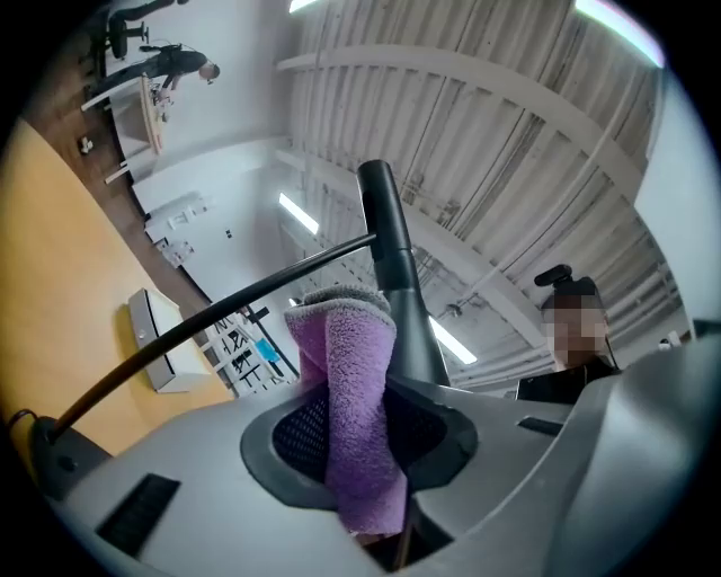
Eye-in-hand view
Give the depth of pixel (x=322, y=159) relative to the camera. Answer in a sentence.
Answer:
The camera is separated from pixel (x=322, y=159) by 235 cm.
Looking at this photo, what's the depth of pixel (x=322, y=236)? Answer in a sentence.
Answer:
The distance from the camera to pixel (x=322, y=236) is 349 cm.
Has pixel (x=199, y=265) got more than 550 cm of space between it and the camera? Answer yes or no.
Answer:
No
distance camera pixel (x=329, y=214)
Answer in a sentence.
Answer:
Pixel (x=329, y=214) sits 299 cm from the camera.
